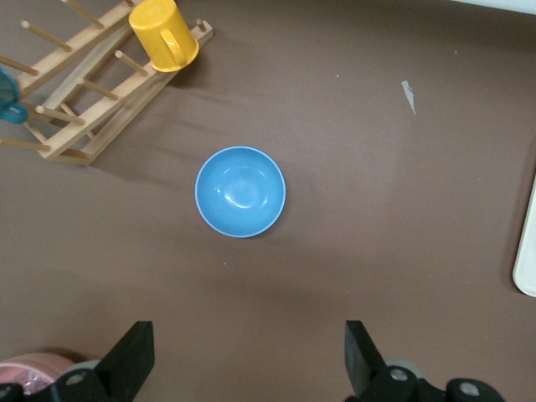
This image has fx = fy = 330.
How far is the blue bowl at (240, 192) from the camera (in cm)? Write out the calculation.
True size ~ 13.7 cm
Edge pixels: (240, 146), (240, 237)
Size in the image = 237 - 146 = 91 px
Depth = focal length * true size / size in the image = 330 * 13.7 / 91 = 49.7 cm
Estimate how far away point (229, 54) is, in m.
0.521
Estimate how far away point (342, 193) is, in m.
0.523
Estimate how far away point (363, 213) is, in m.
0.522
